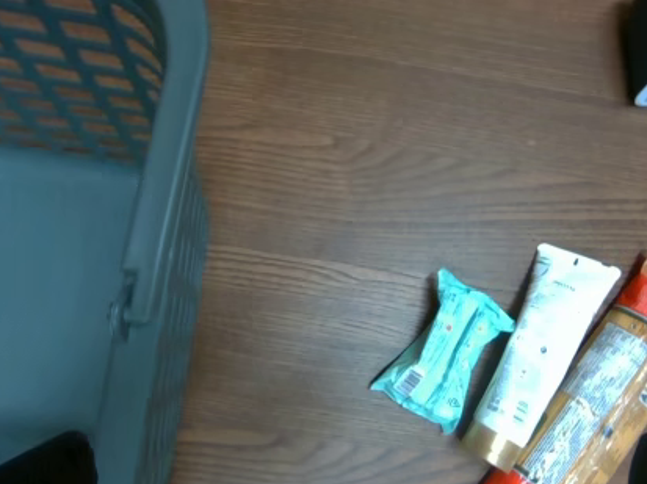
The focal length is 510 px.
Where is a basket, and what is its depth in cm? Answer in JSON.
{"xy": [30, 209], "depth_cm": 44.3}
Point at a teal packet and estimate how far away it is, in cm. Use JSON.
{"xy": [423, 381], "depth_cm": 43.9}
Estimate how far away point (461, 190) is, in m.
0.498
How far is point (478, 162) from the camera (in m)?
0.504
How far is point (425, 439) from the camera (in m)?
0.463
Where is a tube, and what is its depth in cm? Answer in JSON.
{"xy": [574, 279], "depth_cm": 46.6}
